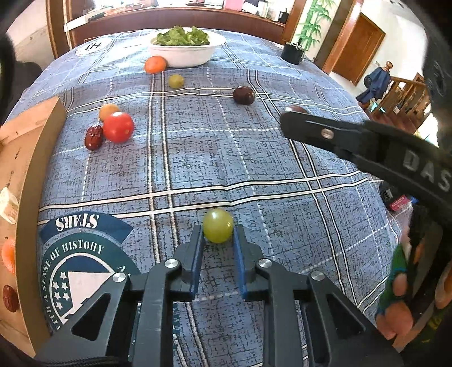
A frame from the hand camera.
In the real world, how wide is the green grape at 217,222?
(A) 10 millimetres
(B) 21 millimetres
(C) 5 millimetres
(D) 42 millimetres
B
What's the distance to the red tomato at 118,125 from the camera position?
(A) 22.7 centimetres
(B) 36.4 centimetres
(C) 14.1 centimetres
C
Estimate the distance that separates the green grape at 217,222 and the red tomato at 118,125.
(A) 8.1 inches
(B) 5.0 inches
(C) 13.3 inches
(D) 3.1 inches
B
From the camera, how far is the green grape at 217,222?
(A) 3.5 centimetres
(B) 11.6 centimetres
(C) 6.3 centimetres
B
